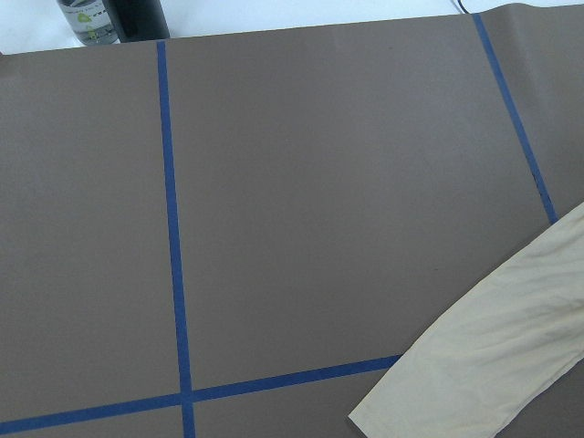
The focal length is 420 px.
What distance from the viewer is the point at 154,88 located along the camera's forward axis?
0.483m

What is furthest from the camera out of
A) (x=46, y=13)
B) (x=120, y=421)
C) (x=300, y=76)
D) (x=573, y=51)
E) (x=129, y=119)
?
(x=46, y=13)

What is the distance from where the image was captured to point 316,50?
20.19 inches

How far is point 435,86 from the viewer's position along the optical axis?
1.660 feet

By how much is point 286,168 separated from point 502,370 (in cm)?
29.3

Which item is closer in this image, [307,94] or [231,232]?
[231,232]

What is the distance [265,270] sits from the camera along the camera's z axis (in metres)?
0.423

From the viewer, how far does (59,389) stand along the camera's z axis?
37.8 centimetres

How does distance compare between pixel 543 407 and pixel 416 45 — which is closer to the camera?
pixel 543 407

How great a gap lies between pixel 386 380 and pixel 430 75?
353 mm

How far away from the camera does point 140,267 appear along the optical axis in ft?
1.368

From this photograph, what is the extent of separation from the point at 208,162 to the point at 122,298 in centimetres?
16.3

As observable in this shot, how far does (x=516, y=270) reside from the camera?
1.428ft

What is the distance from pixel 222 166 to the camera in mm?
457

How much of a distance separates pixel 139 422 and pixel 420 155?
1.272 ft

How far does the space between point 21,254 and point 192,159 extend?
0.191 meters

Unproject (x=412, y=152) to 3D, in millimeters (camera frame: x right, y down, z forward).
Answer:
(135, -77, 475)

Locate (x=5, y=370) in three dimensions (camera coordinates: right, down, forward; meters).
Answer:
(-0.258, 0.134, 0.381)

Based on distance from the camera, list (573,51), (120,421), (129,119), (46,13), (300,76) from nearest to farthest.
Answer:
(120,421) → (129,119) → (300,76) → (573,51) → (46,13)

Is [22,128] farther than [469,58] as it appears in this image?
No

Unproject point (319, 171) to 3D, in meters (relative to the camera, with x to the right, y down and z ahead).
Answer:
(0.030, -0.055, 0.462)

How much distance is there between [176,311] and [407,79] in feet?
1.213

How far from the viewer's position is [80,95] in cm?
47.5
